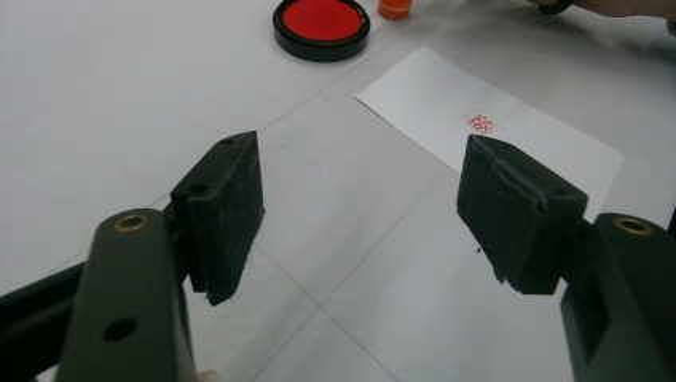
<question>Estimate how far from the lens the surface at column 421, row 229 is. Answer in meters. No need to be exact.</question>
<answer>0.17 meters.</answer>
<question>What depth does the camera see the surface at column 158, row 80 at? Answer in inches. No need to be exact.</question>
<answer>8 inches.</answer>
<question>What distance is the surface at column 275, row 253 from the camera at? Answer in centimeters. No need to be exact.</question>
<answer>16 centimeters.</answer>
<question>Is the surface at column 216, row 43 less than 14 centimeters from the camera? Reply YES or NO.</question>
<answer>NO.</answer>
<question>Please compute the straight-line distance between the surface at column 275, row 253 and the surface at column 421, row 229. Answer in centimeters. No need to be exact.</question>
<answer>7 centimeters.</answer>
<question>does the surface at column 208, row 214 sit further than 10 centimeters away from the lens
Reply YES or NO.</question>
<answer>NO.</answer>
